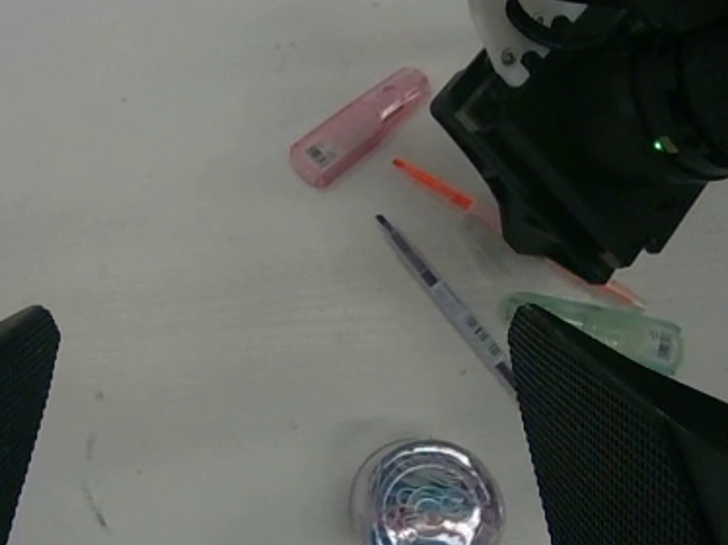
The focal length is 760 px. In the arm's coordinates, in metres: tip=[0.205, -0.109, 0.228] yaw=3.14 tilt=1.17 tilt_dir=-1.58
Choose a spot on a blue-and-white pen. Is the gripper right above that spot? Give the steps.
Blue-and-white pen: at (483, 345)
Going straight down, the gripper lands at: (285, 440)
Error right in the image ≈ 0.095 m
Error up in the image ≈ 0.044 m
Image right, in the arm's axes = (cos(yaw), sin(yaw)) = (cos(3.14), sin(3.14)) = (-1.000, 0.002)
Image up, in the arm's axes = (-sin(yaw), cos(yaw)) = (-0.002, -1.000)
Move = error right × image right + error up × image up = 0.095 × (-1.000, 0.002) + 0.044 × (-0.002, -1.000) = (-0.095, -0.044) m
Target = tip + move = (0.205, -0.109) + (-0.095, -0.044) = (0.110, -0.153) m
Distance to move = √((-0.095)² + (-0.044)²) = 0.105 m
Lined up (within 0.02 m)? 0.105 ≥ 0.02, so no
